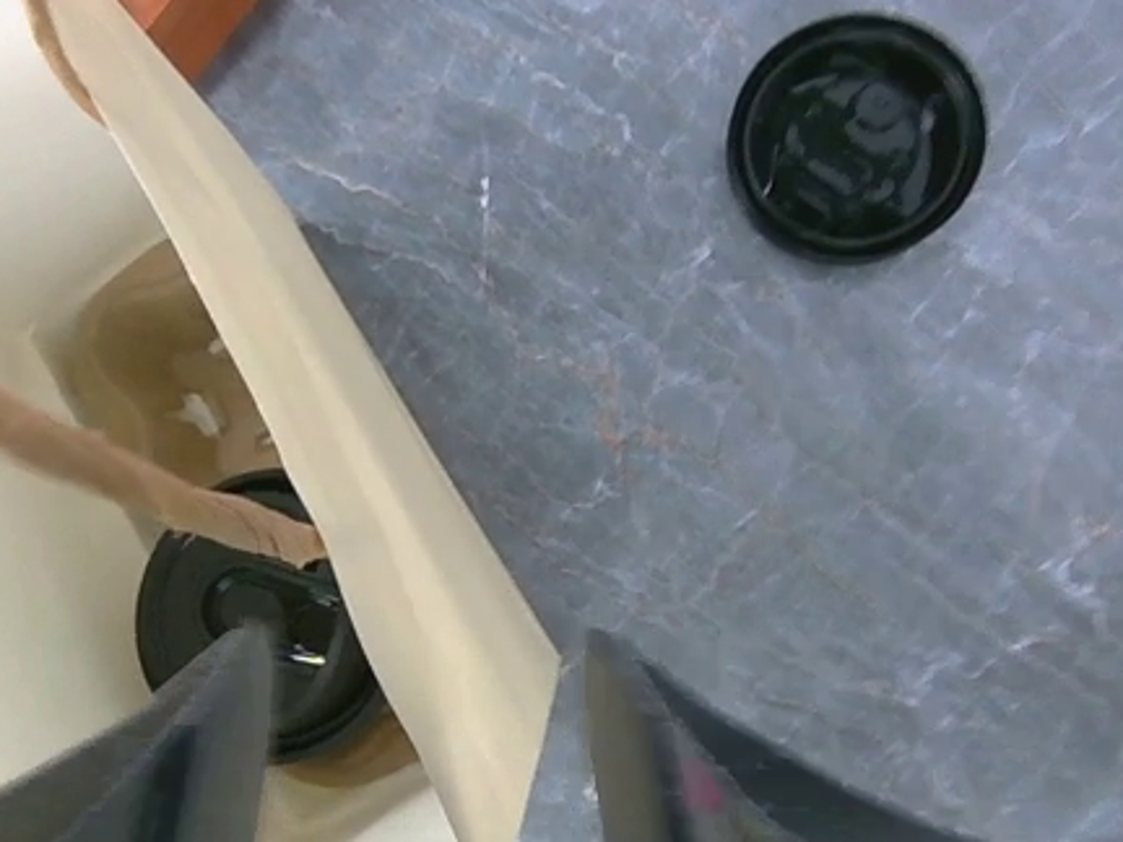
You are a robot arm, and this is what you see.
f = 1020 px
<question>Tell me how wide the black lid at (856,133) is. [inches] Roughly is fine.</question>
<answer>4in</answer>
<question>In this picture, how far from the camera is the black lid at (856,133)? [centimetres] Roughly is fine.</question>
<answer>39cm</answer>
